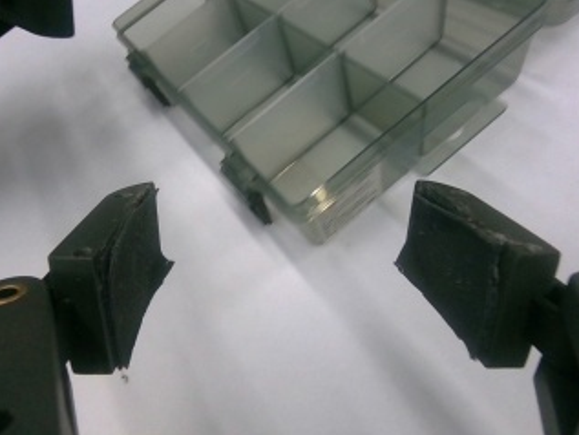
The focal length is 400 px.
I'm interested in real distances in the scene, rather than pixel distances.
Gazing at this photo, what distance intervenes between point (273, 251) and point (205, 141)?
0.09 metres

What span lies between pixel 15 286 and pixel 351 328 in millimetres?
125

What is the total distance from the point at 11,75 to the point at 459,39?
361 mm

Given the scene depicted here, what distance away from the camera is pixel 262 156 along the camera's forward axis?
18.8cm

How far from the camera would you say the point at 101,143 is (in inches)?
10.16

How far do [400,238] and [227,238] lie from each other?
81 mm

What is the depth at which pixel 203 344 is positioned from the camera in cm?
17.4

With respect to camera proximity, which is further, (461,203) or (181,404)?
(181,404)

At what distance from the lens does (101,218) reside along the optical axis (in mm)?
79

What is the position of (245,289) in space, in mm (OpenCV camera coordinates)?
(-20, 33, 181)

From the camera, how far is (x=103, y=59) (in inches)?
12.00

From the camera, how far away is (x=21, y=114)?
30.2 centimetres

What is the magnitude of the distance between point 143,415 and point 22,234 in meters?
0.15

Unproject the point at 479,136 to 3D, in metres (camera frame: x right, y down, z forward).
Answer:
(0.086, -0.037, 0.189)

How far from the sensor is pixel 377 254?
174mm

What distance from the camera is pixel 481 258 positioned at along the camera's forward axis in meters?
0.08

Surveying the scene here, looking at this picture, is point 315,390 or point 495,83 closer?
point 315,390

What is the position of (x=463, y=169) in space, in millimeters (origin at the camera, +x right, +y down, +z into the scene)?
(77, -22, 183)

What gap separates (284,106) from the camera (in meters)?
0.18

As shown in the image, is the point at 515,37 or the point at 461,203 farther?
the point at 515,37

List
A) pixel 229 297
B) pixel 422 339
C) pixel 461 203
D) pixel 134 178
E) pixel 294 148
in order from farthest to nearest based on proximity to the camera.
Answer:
pixel 134 178 → pixel 294 148 → pixel 229 297 → pixel 422 339 → pixel 461 203

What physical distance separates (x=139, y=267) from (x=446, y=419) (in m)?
0.12

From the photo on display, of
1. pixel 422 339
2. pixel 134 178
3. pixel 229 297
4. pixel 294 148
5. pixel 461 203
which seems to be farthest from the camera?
pixel 134 178
